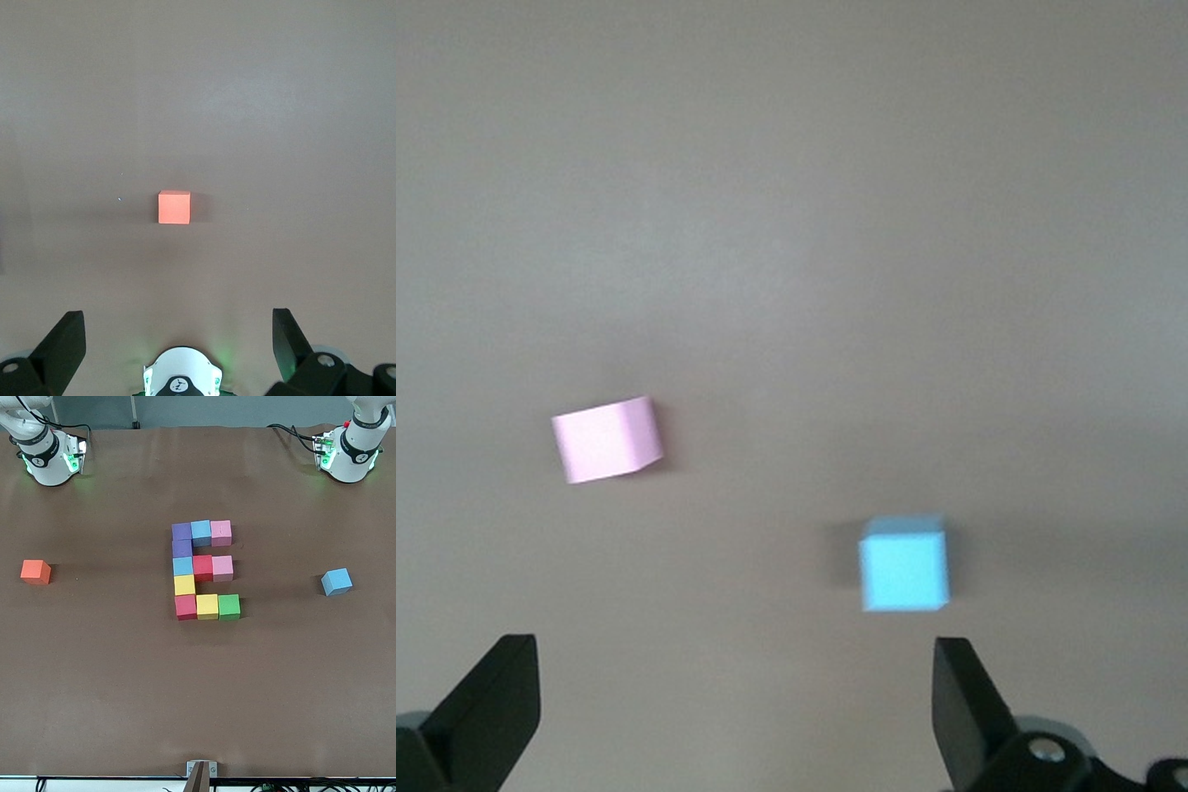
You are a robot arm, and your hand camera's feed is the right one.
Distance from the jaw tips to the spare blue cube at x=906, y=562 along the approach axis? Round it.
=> 0.36 meters
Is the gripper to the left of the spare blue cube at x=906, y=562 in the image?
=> yep
